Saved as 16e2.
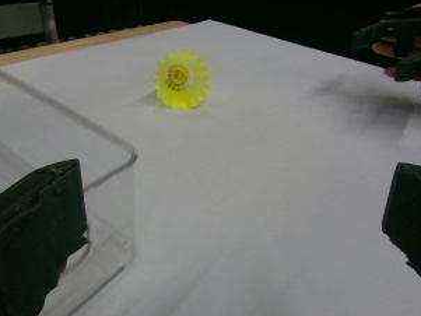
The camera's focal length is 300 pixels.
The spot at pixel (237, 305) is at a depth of 17 cm.
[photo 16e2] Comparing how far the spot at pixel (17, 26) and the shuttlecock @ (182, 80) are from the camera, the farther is the spot at pixel (17, 26).
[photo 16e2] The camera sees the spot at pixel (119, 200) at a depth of 14 cm.
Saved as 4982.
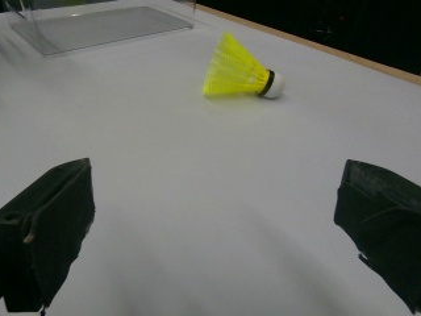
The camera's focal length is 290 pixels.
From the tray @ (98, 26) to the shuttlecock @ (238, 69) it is 28 cm.
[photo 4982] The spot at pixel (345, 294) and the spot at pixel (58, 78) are 33 cm apart.
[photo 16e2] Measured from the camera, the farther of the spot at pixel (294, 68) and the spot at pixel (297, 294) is the spot at pixel (294, 68).
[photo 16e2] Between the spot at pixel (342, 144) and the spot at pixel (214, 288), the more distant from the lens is the spot at pixel (342, 144).
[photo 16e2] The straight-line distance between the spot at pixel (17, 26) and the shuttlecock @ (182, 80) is 115 cm.
